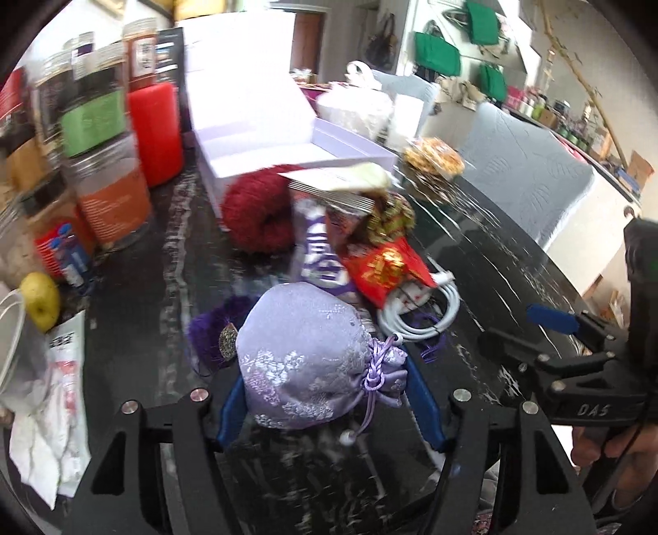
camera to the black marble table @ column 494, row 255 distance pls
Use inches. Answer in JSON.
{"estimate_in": 10.5}

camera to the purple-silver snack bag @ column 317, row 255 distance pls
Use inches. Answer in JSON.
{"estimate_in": 6.3}

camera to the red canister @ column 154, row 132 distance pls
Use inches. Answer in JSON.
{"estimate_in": 9.4}

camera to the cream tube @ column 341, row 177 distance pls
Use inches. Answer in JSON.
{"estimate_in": 7.2}

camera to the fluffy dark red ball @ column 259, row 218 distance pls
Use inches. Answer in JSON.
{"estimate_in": 7.5}

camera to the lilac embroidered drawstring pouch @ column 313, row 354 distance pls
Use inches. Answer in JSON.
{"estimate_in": 3.5}

